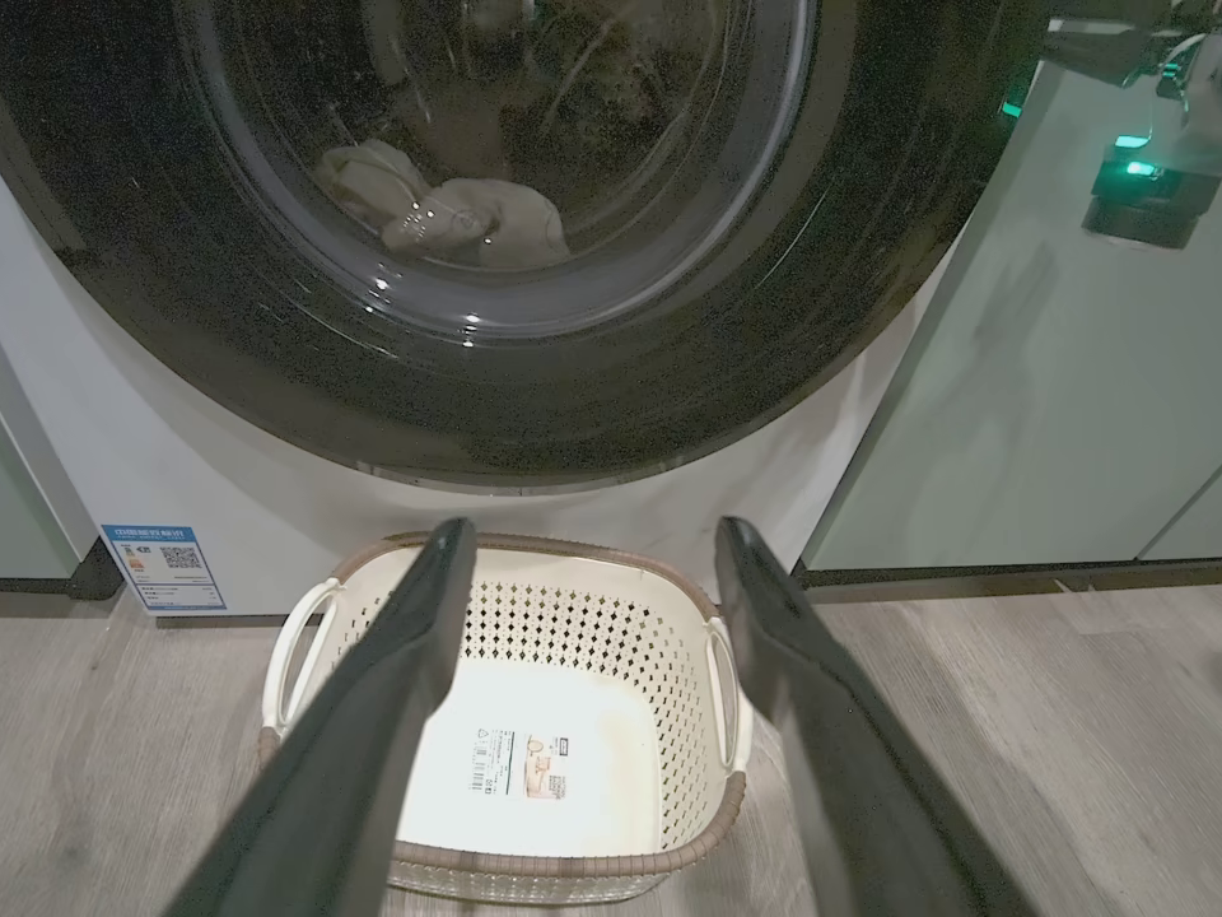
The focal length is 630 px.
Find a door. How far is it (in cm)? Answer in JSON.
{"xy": [293, 357], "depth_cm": 35.9}
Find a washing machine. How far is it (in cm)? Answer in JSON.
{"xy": [103, 420], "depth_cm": 39.4}
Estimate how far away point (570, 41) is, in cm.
35.0
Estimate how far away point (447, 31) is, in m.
0.354
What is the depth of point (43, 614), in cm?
56.3
